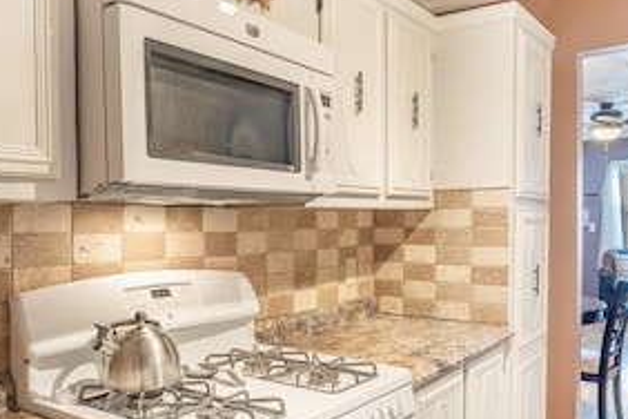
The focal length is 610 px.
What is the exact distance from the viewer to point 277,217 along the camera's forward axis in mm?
2246

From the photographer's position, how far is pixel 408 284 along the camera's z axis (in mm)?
2720

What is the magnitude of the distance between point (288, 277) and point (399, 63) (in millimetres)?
907

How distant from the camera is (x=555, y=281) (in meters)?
2.83

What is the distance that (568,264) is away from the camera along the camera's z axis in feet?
9.24

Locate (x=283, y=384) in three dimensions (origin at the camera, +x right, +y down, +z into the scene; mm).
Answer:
(-78, 447, 1503)

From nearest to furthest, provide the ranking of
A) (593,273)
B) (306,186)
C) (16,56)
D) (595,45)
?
(16,56)
(306,186)
(595,45)
(593,273)

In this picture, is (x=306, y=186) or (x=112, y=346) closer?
(x=112, y=346)

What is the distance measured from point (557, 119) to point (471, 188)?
645 millimetres

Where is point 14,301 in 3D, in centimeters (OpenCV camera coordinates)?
(-67, 21, 134)

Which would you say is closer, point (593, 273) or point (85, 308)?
point (85, 308)

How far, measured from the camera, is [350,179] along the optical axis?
2.04 metres

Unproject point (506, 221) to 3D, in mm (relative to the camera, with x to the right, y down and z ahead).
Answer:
(772, 59, 2458)

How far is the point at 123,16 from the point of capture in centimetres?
118

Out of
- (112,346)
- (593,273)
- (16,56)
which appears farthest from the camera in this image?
(593,273)

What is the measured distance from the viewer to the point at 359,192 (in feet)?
6.89

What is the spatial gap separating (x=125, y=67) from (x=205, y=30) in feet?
0.81

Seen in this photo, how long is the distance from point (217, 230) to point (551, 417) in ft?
6.24

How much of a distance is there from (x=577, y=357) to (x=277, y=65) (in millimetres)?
2087

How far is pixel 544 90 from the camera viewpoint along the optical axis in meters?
2.77

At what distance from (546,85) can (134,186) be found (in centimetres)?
216

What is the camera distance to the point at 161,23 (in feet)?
4.10

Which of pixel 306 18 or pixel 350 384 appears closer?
pixel 350 384
